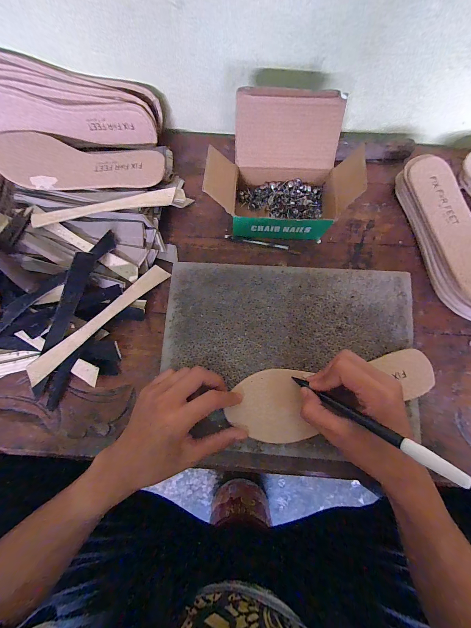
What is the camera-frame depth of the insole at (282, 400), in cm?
26.9
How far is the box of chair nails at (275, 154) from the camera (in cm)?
28.5
